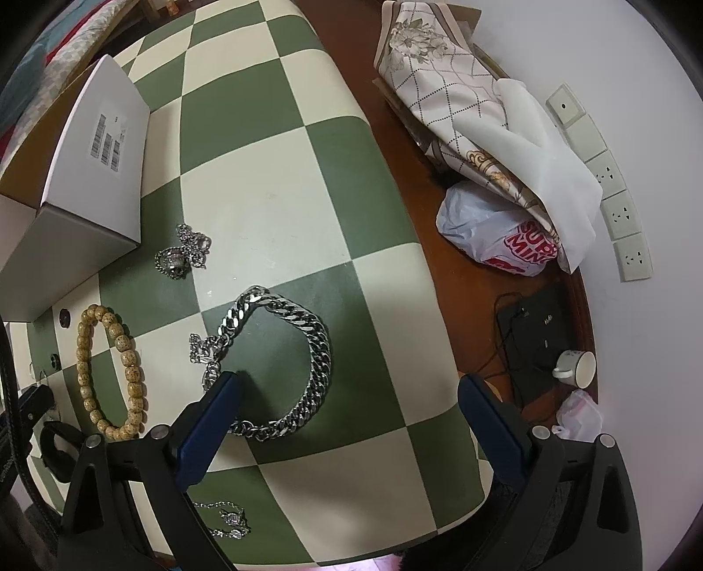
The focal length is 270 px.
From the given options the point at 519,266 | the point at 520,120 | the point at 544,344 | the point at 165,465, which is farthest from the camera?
the point at 544,344

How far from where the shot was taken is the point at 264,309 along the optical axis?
116 millimetres

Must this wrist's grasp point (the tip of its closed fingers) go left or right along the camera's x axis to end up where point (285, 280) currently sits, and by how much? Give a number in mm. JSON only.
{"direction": "left", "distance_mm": 30}

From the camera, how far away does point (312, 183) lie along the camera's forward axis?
0.397 ft

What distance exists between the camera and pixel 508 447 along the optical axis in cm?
6.5

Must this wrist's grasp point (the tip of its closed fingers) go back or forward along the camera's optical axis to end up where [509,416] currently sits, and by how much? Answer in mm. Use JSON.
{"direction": "back", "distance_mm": 54}

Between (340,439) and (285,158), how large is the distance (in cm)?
13.9

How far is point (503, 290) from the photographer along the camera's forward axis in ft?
1.855

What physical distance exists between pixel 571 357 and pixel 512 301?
219mm

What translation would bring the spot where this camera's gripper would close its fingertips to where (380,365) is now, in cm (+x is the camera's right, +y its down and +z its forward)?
(1.2, -0.7, -1.3)

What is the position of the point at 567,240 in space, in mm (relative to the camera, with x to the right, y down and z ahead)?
(370, -98, 342)

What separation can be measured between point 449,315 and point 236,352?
52.2 centimetres

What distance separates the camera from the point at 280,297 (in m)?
0.115

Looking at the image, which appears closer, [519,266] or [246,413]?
[246,413]

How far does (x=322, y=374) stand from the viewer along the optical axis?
11.4 centimetres

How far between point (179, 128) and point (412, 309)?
178 mm

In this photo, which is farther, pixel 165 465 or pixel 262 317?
pixel 262 317

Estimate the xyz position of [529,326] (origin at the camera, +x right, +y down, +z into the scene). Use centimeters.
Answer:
(42.7, 6.7, 54.0)

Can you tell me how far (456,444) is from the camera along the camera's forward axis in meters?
0.114

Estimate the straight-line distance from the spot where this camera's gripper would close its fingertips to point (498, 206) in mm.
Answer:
465

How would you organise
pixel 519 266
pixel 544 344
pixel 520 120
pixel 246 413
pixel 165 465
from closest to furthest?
1. pixel 165 465
2. pixel 246 413
3. pixel 520 120
4. pixel 519 266
5. pixel 544 344

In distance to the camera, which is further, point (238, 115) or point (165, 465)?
point (238, 115)

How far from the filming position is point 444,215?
0.544 meters

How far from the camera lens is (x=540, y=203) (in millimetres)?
324

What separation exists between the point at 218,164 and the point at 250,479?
0.548 feet

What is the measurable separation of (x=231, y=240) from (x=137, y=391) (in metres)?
0.098

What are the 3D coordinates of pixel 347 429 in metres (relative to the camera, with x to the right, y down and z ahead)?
(-0.001, 0.060, 0.113)
